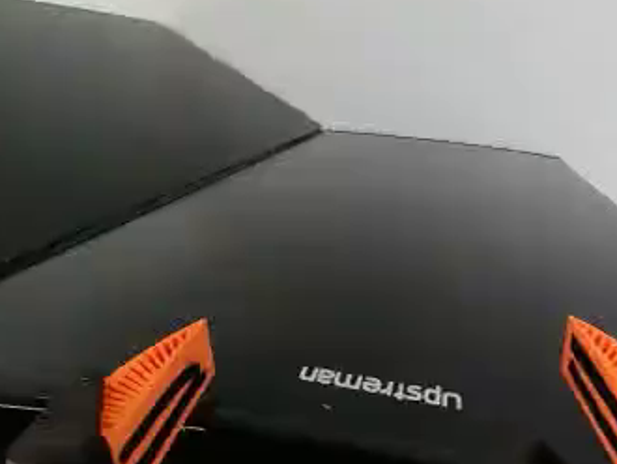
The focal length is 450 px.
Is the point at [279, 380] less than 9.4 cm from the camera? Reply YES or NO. NO
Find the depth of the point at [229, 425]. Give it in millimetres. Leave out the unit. 175
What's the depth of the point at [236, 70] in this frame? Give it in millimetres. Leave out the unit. 943
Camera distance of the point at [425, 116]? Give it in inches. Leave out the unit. 33.7
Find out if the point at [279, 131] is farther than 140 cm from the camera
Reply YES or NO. NO
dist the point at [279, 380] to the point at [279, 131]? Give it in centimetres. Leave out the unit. 60.8
